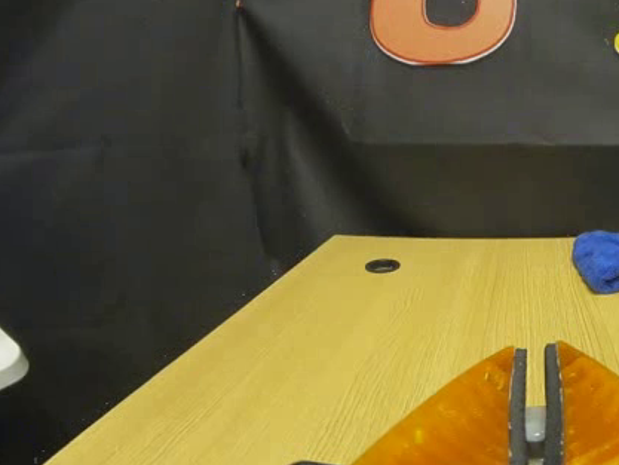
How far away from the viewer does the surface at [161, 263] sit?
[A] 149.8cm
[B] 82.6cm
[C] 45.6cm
B
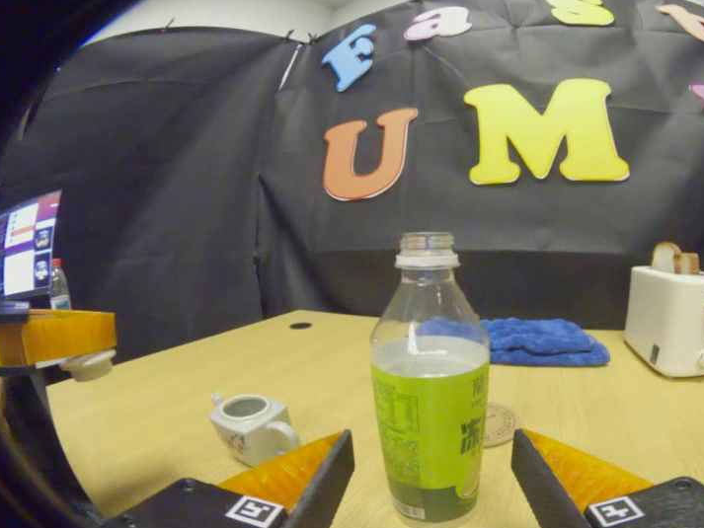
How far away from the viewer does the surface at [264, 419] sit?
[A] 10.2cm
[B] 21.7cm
B
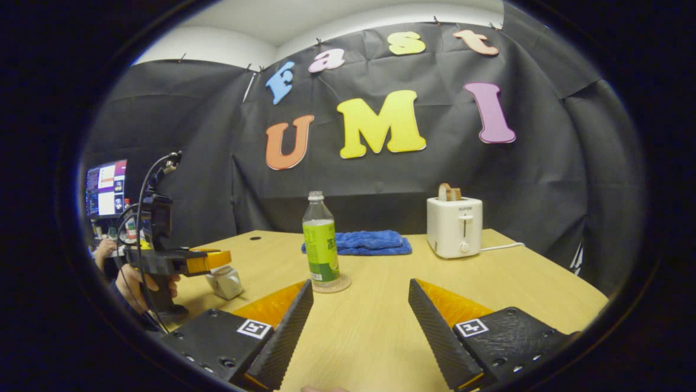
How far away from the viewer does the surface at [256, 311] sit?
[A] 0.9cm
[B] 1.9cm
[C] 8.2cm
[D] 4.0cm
C
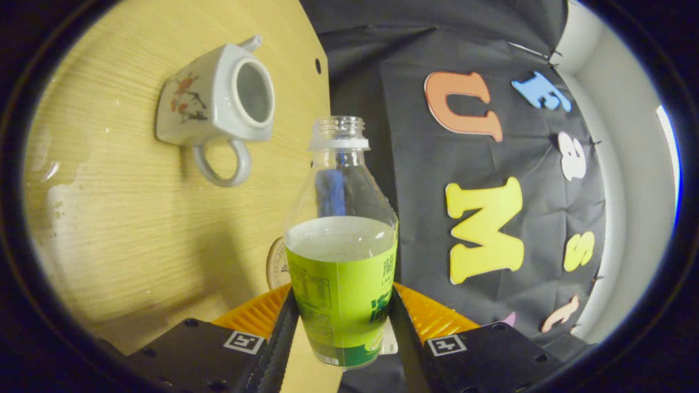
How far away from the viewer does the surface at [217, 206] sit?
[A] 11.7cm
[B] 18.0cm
B
